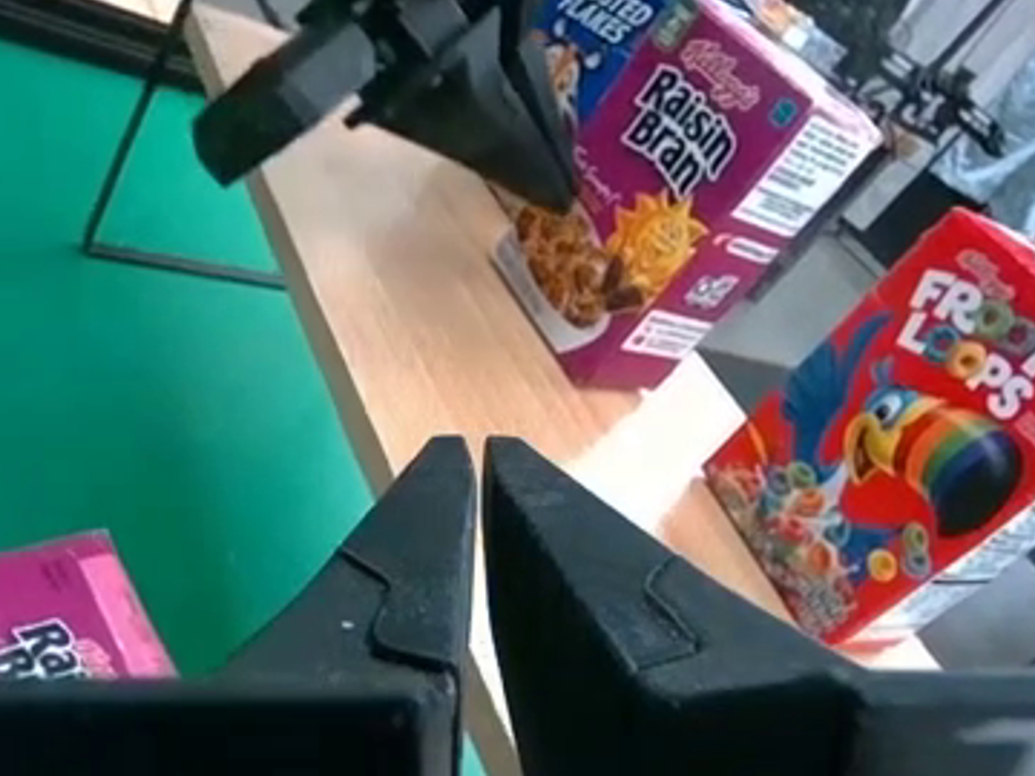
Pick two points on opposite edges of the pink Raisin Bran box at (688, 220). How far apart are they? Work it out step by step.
Real span ≈ 8.2 cm
Opposite edges: (581, 127), (757, 280)
Apparent span = √((757 − 581)² + (280 − 127)²) = 233 px
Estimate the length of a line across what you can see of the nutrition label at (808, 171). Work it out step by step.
Real span ≈ 3.8 cm
Opposite edges: (761, 228), (845, 129)
Apparent span = √((845 − 761)² + (228 − 129)²) = 130 px
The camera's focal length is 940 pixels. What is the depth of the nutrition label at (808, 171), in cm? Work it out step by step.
Distance from the camera = focal length × real span ÷ apparent span = 940 × 3.8 ÷ 130 = 27.5 cm
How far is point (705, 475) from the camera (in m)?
0.322
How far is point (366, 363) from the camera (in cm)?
27.4
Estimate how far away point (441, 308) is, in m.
0.321
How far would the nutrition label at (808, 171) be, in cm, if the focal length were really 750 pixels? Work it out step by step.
Distance from the camera = focal length × real span ÷ apparent span = 750 × 3.8 ÷ 130 = 21.9 cm
